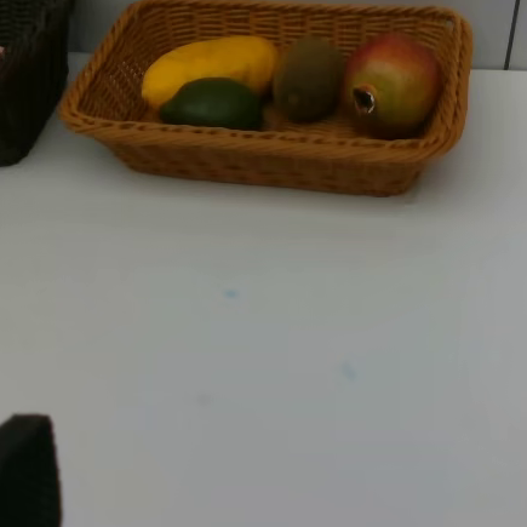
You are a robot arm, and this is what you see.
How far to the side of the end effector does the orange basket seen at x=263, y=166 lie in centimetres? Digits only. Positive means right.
-2.0
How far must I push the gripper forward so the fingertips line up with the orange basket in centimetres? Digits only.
43.4
